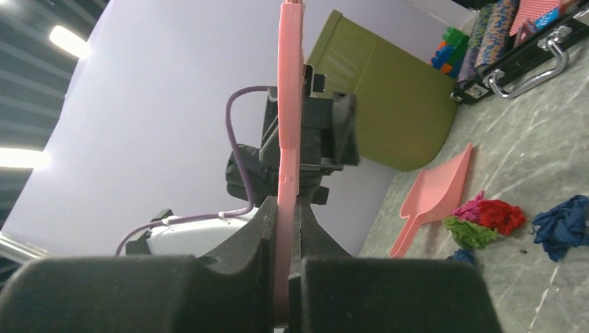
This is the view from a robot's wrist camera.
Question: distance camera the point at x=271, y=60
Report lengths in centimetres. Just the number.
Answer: 79.4

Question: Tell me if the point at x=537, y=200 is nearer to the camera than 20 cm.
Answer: no

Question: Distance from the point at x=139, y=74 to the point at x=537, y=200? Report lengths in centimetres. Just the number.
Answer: 87.2

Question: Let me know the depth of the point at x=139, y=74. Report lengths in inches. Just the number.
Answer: 31.2

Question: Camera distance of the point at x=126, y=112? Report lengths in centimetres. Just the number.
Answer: 79.1

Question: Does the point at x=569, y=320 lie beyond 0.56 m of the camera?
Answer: no

